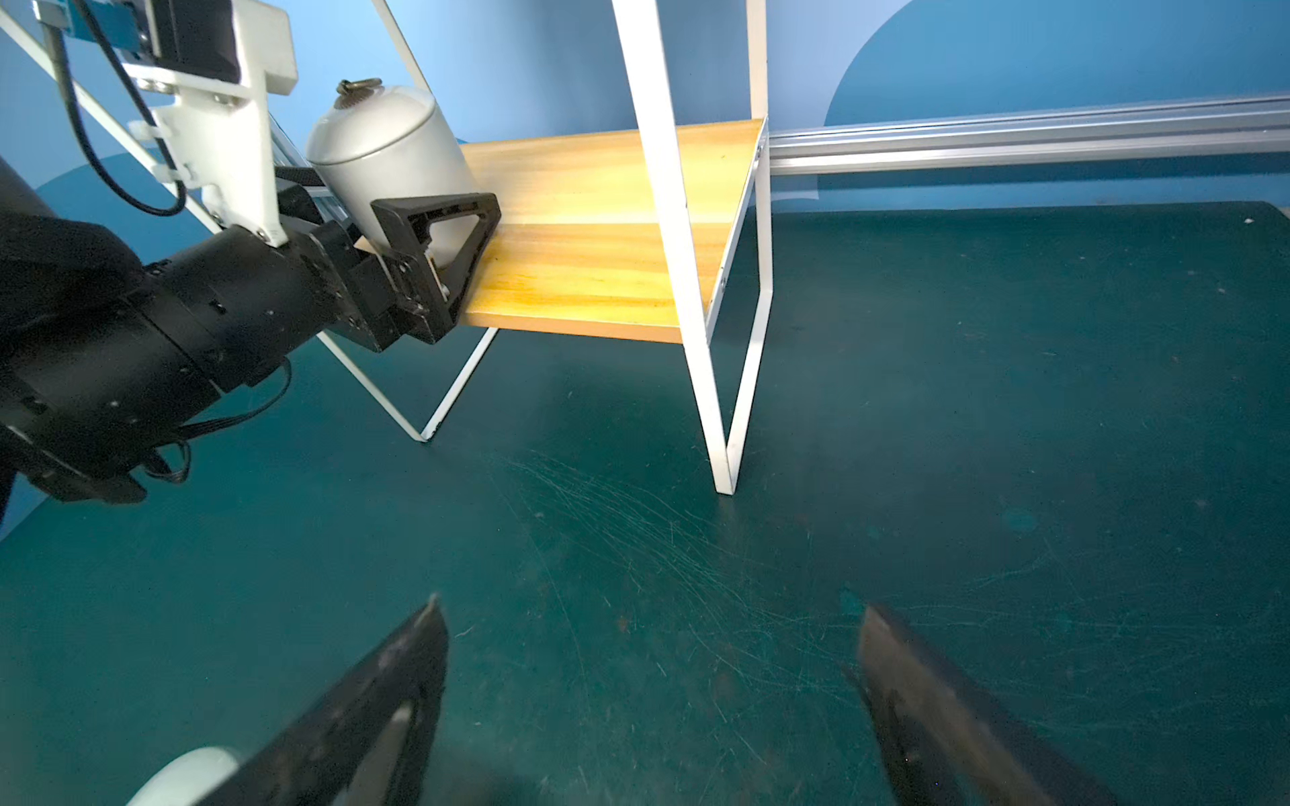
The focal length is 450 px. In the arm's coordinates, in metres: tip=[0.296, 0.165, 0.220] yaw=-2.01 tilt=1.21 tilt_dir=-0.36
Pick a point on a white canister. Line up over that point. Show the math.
White canister: at (383, 149)
Going straight down, the gripper lands at: (722, 754)
Error right in the picture ≈ -0.140 m
Error up in the picture ≈ 0.220 m
Picture right, in the arm's axes = (cos(yaw), sin(yaw)) = (cos(-2.01), sin(-2.01)) = (-0.425, -0.905)
Picture up, in the arm's axes = (-sin(yaw), cos(yaw)) = (0.905, -0.425)
Move = error right * picture right + error up * picture up = -0.140 * (-0.425, -0.905) + 0.220 * (0.905, -0.425) = (0.259, 0.033) m
New position = tip + move = (0.296, 0.165) + (0.259, 0.033) = (0.555, 0.198) m
Distance to move = sqrt(0.259^2 + 0.033^2) = 0.261 m
Lined up before moving (within 0.02 m)? 0.261 >= 0.02, so no
